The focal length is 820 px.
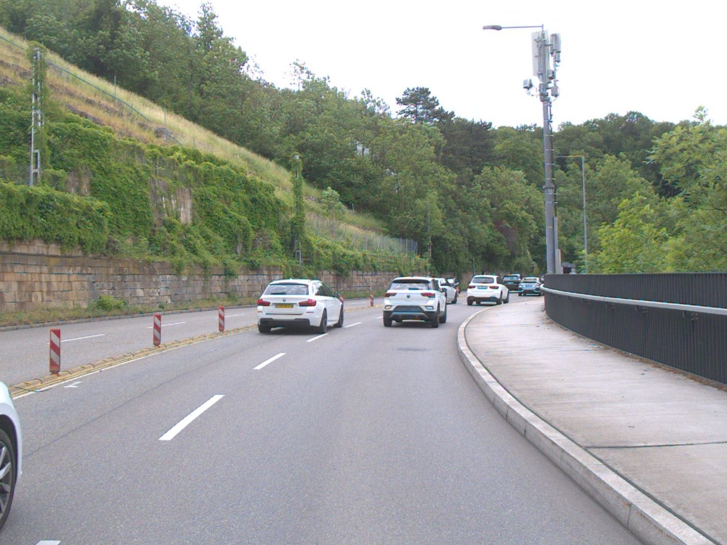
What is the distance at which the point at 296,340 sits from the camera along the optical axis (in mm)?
19560

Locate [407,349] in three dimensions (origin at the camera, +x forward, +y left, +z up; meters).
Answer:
(17.81, -0.96, -1.60)

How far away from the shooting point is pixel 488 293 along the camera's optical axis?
146 feet

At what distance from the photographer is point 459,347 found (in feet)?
58.9

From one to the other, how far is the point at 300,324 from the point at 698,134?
10.5 metres

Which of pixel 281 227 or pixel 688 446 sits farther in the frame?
pixel 281 227

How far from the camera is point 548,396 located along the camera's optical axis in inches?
381

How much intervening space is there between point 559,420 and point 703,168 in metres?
10.00

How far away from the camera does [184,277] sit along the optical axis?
121 feet

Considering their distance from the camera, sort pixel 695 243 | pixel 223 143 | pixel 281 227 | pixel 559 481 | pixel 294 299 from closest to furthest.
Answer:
pixel 559 481 → pixel 695 243 → pixel 294 299 → pixel 281 227 → pixel 223 143

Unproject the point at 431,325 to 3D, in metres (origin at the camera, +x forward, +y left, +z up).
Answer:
(25.92, -2.15, -1.61)

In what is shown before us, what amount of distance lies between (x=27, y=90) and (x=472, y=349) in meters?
24.4

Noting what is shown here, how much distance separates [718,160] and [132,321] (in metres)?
19.2

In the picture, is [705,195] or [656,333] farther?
[705,195]

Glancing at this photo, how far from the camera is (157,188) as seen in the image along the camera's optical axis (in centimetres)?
3806

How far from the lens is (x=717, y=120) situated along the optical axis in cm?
1545

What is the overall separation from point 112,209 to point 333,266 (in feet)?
78.5

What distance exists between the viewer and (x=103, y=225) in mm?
30921

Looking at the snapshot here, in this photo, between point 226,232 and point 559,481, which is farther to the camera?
point 226,232

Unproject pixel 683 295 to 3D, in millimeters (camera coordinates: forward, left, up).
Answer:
(11442, -4397, -306)

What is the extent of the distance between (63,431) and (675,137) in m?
11.9

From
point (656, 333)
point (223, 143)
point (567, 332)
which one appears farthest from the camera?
point (223, 143)

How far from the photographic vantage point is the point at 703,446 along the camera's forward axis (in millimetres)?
6668
